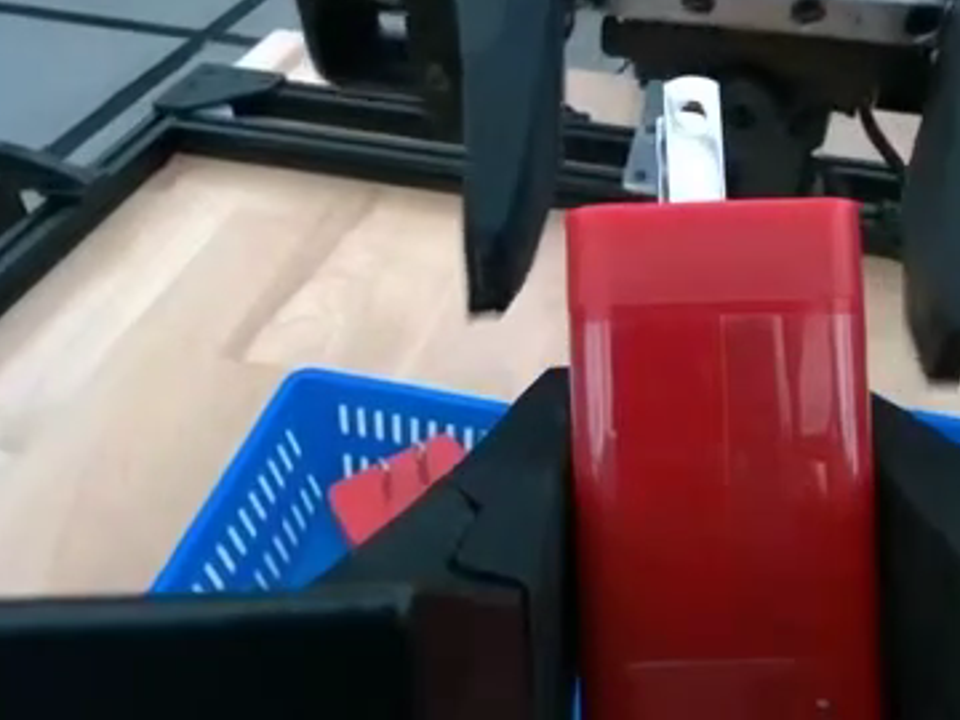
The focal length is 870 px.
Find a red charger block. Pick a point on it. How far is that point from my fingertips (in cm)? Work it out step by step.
Where the fingertips would meet: pixel (690, 399), depth ≈ 11.0 cm
Red charger block: pixel (724, 465), depth ≈ 7.5 cm
Forward = object depth - fingertip depth = 7.5 - 11.0 = -3.5 cm
Right of the fingertips ≈ 0.0 cm
Down from the fingertips ≈ 0.0 cm
Straight-line distance = √(forward² + right² + down²) = √((-3.5)² + 0.0² + 0.0²) = 3.5 cm
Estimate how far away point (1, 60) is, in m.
2.34
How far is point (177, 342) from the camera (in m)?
0.40
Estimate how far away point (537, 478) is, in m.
0.07
